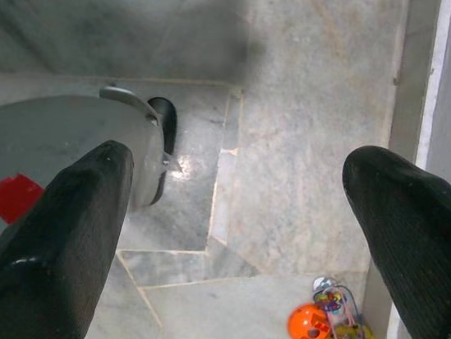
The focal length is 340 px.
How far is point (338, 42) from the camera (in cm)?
61.5
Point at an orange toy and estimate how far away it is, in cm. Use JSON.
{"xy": [308, 321], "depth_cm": 66.0}
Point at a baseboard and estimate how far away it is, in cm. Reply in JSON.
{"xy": [430, 67], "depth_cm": 54.8}
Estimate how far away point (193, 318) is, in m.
0.67
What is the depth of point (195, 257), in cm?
65.3
